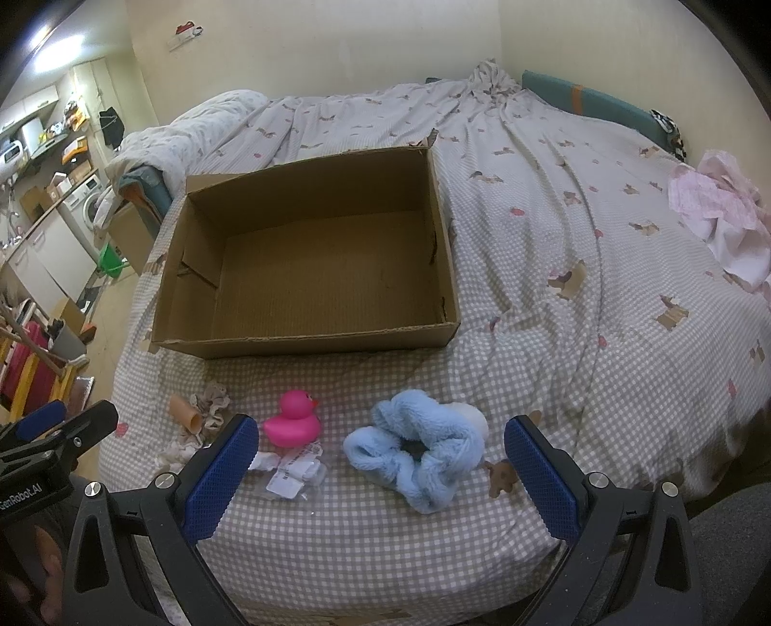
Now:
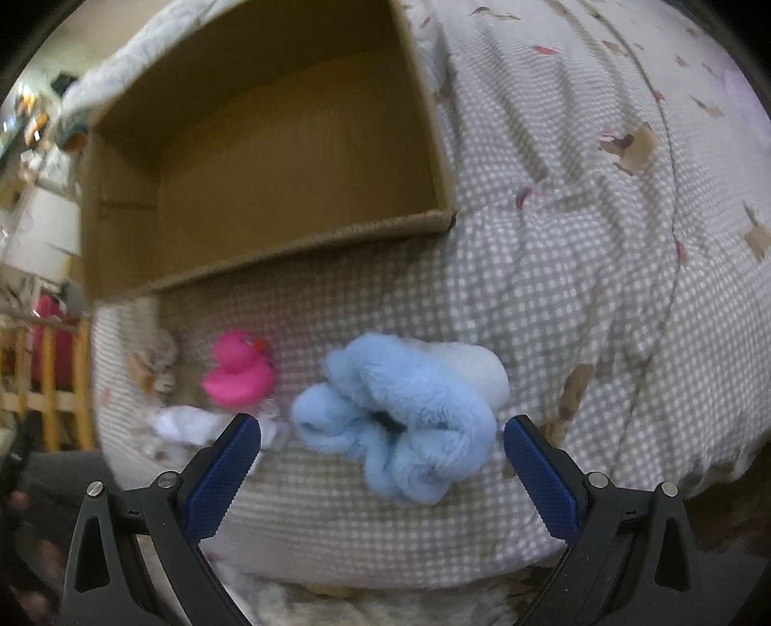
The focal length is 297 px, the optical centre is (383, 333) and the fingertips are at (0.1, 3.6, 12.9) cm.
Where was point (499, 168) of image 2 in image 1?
[480, 304]
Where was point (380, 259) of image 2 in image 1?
[403, 358]
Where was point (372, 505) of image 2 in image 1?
[393, 521]
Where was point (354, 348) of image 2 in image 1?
[398, 396]
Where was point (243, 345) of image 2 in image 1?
[305, 400]
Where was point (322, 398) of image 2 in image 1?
[369, 432]
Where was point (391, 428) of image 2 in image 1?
[415, 453]
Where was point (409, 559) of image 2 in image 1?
[423, 565]
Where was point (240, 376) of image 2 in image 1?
[298, 422]
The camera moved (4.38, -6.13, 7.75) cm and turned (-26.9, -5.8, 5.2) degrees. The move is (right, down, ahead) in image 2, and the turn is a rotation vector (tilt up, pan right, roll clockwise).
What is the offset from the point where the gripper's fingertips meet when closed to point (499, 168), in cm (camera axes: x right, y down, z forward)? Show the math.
Same point in image 1: (480, 304)
Lens distortion: too large to triangulate
Depth ≈ 17.0 cm
Right of the camera ≈ 8.0 cm
Down from the camera ≈ -11.4 cm
Offset = (right, down, depth) − fingertips = (8.0, -11.4, 17.0) − (0.1, 3.6, 12.9) = (7.9, -15.0, 4.1) cm
Between the fingers? no
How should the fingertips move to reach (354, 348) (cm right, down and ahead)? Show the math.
Same point in image 1: (398, 396)
Lens distortion: small
With the camera's turn undone = (398, 396) rotated by (26.9, 5.8, -5.2) degrees = (429, 251)
Disparity in y = 251 − 348 = -97 px
Pixels from centre = 251 − 333 = -82 px
Depth = (focal length × move down − pixels from centre × move ahead) / disparity = (297 × (-6.13) − (-82) × 7.75) / (-97) = (-1820.61 − (-635.5)) / (-97) = -1185.11 / (-97) = 12.2 cm
Right of the camera = (x − centre x) × depth / focal length = (354 − 383) × 12.2 / 297 = -1.2 cm
Down from the camera = (y − centre y) × depth / focal length = (348 − 333) × 12.2 / 297 = 0.6 cm
Offset = (right, down, depth) − fingertips = (-1.2, 0.6, 12.2) − (0.1, 3.6, 12.9) = (-1.3, -3.0, -0.7) cm
Between the fingers? no
